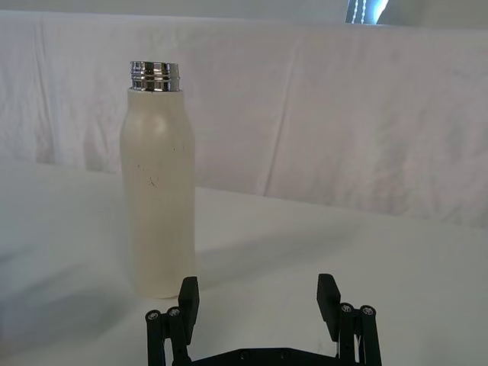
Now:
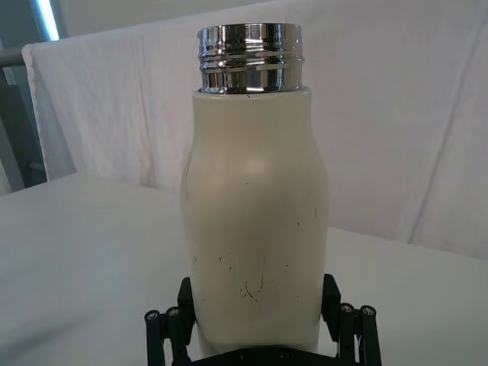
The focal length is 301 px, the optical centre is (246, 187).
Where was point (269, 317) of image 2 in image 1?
[165, 191]
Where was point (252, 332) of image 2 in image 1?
[157, 199]
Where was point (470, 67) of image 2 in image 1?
[291, 82]
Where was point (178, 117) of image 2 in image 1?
[80, 101]
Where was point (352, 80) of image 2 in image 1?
[223, 83]
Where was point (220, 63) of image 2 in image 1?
[142, 77]
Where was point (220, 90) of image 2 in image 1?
[142, 89]
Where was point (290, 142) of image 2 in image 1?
[172, 112]
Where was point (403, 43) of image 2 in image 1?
[254, 61]
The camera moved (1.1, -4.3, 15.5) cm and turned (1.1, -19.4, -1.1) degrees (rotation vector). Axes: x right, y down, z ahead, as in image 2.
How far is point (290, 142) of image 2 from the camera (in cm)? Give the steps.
Same point in image 1: (172, 112)
Lens distortion: small
Corrected for the turn = (172, 112) rotated by (-1.1, 19.4, 1.1) degrees = (277, 119)
Shift in y = 119 − 142 = -23 px
Pixels from centre = 119 − 187 = -68 px
Depth = (focal length × move down − pixels from centre × move ahead) ÷ shift = (301 × (-4.3) − (-68) × 15.5) ÷ (-23) = (-1294.3 − (-1054)) ÷ (-23) = -240.3 ÷ (-23) = 10.4 cm
